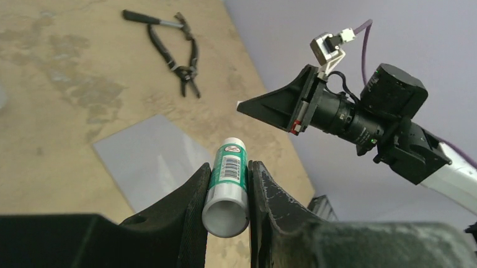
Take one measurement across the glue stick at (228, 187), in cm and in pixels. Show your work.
Actual size: about 1.6 cm
Edge pixels: (208, 188), (246, 187)
Size in pixels = sqrt((246 - 208)^2 + (188 - 187)^2) = 38 px
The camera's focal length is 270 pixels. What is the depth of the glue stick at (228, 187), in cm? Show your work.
Depth = focal length * actual size / size in pixels = 270 * 1.6 / 38 = 11.4 cm
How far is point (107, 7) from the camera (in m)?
0.472
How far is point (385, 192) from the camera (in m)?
0.778
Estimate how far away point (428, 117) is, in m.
0.682
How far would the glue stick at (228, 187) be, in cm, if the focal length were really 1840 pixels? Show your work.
Depth = focal length * actual size / size in pixels = 1840 * 1.6 / 38 = 77.5 cm
